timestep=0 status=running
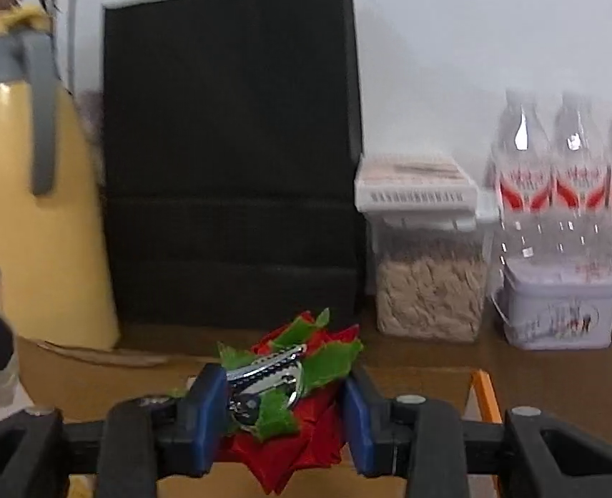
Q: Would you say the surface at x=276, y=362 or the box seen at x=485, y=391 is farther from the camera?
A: the box seen at x=485, y=391
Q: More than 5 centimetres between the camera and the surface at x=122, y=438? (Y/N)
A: Y
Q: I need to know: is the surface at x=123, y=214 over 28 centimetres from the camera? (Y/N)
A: Y
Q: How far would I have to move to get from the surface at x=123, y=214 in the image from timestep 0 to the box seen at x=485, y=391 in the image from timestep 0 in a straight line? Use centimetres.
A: 40 centimetres
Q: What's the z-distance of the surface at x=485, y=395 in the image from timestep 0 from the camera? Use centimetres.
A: 25 centimetres
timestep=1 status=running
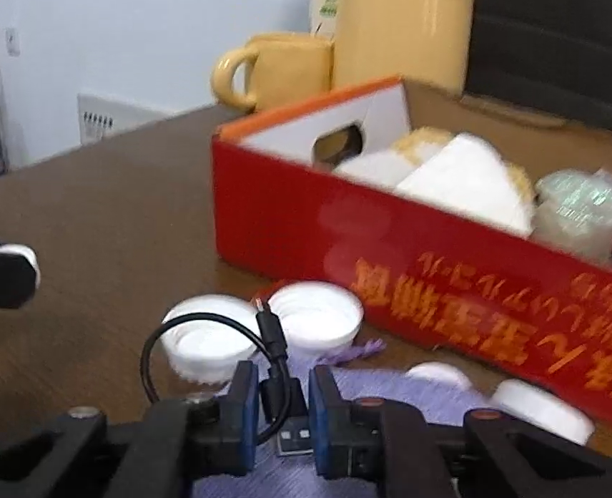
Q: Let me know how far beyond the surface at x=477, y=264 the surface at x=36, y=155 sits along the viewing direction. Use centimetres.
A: 128 centimetres
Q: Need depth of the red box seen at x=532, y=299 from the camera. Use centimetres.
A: 19 centimetres
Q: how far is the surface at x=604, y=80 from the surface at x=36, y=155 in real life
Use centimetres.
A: 152 centimetres
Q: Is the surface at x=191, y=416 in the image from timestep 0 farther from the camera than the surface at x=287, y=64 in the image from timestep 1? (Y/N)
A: N
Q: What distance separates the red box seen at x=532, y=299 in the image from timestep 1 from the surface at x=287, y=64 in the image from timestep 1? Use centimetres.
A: 40 centimetres
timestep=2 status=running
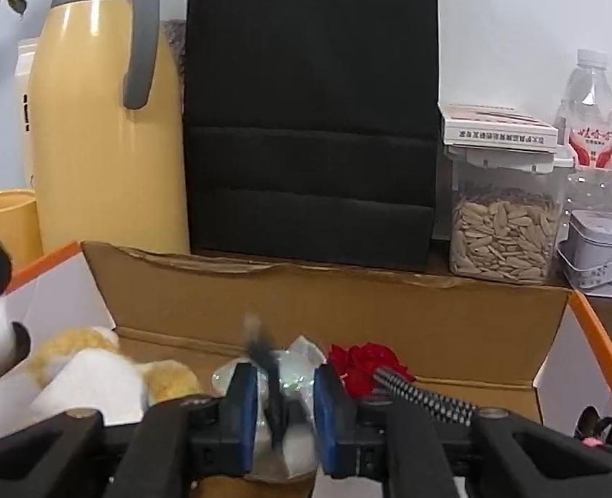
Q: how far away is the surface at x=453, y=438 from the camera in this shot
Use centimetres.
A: 9 centimetres
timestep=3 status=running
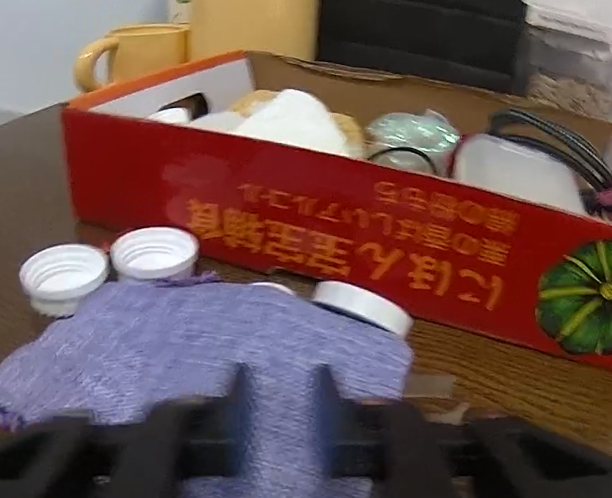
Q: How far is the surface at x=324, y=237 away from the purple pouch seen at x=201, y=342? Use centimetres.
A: 8 centimetres
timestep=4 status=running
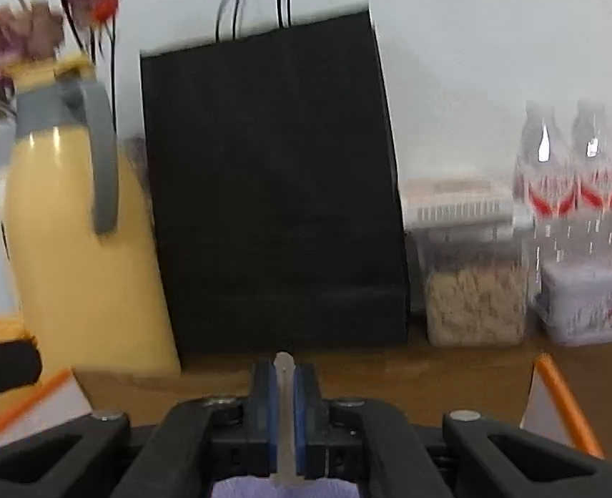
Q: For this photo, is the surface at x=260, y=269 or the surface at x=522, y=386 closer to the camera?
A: the surface at x=522, y=386
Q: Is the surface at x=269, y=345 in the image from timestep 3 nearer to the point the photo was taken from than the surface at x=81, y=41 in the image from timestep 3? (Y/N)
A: Y
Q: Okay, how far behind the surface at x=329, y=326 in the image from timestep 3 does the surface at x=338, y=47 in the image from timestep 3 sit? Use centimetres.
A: 42 centimetres
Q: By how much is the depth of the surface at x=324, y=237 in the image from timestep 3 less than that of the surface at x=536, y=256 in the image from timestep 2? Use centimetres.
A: 21 centimetres
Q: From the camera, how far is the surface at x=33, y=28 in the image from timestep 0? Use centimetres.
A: 37 centimetres
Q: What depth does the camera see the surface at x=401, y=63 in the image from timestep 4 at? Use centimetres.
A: 56 centimetres
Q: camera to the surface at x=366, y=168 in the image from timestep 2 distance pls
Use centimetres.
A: 48 centimetres
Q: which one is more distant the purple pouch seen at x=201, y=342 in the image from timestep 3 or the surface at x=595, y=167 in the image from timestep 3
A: the surface at x=595, y=167 in the image from timestep 3
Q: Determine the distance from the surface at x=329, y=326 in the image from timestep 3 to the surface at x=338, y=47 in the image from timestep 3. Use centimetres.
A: 50 centimetres
